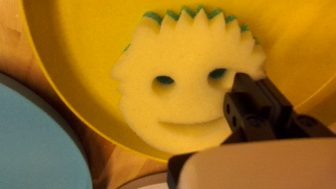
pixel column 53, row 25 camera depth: 6.4 inches.
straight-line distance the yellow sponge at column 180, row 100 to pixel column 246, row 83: 1.7 inches.
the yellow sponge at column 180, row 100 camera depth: 6.4 inches.
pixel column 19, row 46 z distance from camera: 7.1 inches.
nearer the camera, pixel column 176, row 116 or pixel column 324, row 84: Pixel column 176, row 116.
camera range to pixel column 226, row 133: 6.8 inches.
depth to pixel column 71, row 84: 7.2 inches.
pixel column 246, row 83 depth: 5.5 inches.
